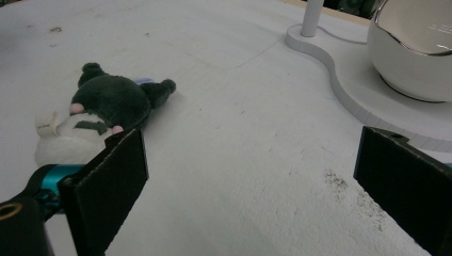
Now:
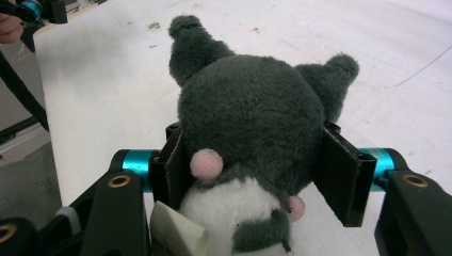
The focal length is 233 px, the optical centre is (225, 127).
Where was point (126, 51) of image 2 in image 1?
[24, 49]
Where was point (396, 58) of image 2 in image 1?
[239, 52]
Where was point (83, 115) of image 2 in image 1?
out of view
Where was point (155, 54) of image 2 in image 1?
[55, 52]
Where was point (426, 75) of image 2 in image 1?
[254, 61]
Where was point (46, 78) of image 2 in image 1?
out of view
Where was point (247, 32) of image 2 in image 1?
[140, 36]
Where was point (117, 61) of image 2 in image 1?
[14, 56]
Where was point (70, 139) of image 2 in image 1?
out of view
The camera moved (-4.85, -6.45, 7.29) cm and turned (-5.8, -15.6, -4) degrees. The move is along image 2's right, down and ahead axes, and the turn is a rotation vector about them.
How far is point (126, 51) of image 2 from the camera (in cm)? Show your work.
In image 1: (24, 49)
Lens distortion: small
Without the rotation = (24, 49) rotated by (5.8, 15.6, 4) degrees = (116, 27)
Disparity in y = 27 − 51 = -24 px
Pixels from centre = 27 − 127 = -100 px
Depth = (focal length × move down − pixels from centre × move ahead) / disparity = (233 × (-6.45) − (-100) × 7.29) / (-24) = (-1502.85 − (-729)) / (-24) = -773.85 / (-24) = 32.2 cm
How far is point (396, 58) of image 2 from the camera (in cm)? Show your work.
In image 1: (239, 52)
Lens distortion: small
Without the rotation = (239, 52) rotated by (5.8, 15.6, 4) degrees = (314, 23)
Disparity in x = 314 − 396 = -82 px
Pixels from centre = 314 − 225 = 89 px
Depth = (focal length × move right − pixels from centre × move ahead) / disparity = (233 × (-4.85) − 89 × 7.29) / (-82) = (-1130.05 − 648.81) / (-82) = -1778.86 / (-82) = 21.7 cm
